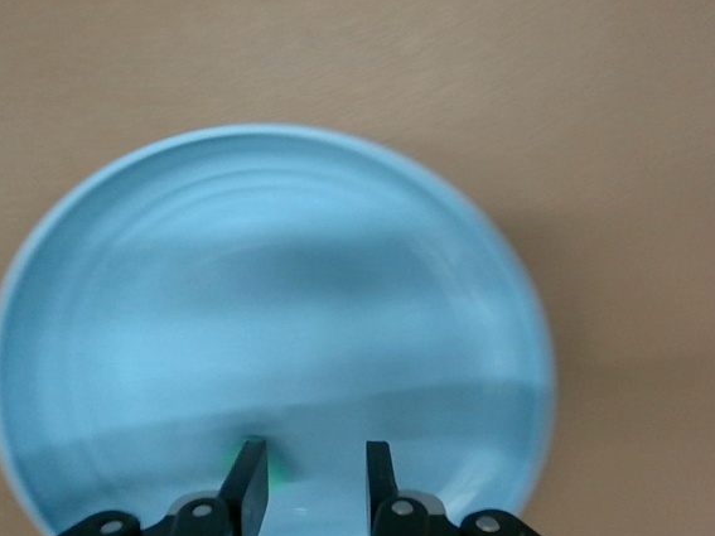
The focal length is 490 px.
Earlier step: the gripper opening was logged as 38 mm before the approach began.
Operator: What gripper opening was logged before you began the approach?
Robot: 38 mm.
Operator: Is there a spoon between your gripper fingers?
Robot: No, there is no spoon between my gripper fingers.
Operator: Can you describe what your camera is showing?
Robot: My camera shows a shiny, round blue plate on a plain tan surface, with my two black gripper fingers over its lower part.
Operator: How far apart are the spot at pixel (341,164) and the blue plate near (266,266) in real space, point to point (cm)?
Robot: 4.6 centimetres
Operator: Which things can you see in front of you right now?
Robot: I can see a round blue plate, a plain tan surface and two black gripper fingers.
